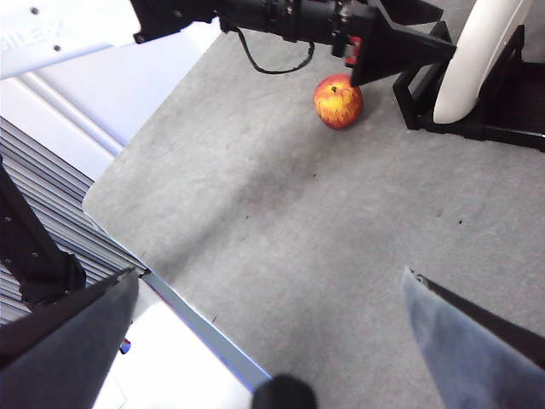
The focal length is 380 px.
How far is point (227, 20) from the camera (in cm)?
34.9
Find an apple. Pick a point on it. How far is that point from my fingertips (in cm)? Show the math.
Where the fingertips would meet: pixel (278, 277), depth ≈ 13.4 cm
Apple: pixel (338, 102), depth ≈ 53.8 cm
Forward = object depth - fingertip depth = 53.8 - 13.4 = 40.4 cm
Right of the fingertips ≈ 8.3 cm
Down from the fingertips ≈ -16.7 cm
Total distance = √(forward² + right² + down²) = √(40.4² + 8.3² + (-16.7)²) = 44.5 cm
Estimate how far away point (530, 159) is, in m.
0.415
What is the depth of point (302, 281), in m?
0.477
